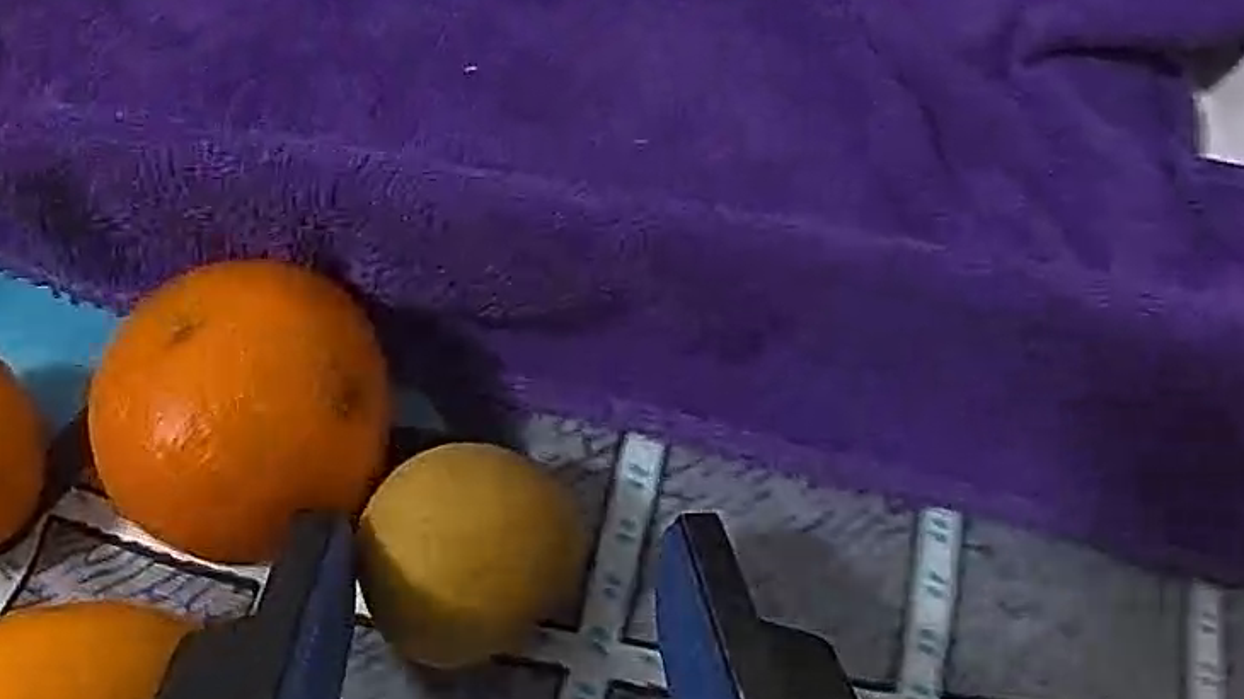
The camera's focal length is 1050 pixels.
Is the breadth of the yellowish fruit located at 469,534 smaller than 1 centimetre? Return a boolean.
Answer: False
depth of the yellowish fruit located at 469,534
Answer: About 11.6 centimetres
